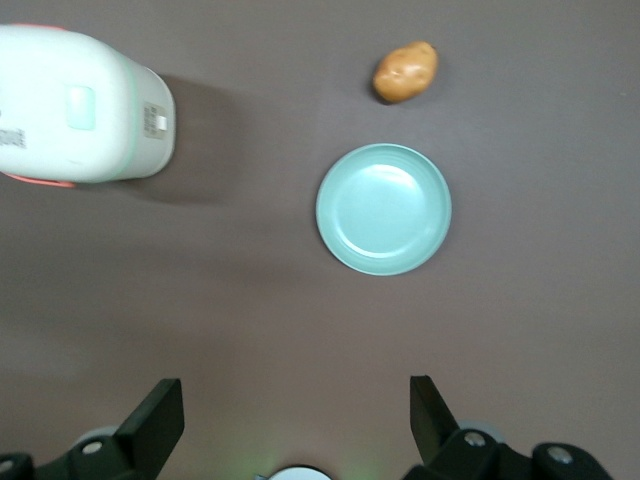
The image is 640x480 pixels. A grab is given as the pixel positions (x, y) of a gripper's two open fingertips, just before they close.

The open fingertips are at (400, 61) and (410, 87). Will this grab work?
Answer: No

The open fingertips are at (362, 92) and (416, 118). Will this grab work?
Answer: No

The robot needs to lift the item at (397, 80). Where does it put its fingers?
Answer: [[393, 45], [416, 103]]

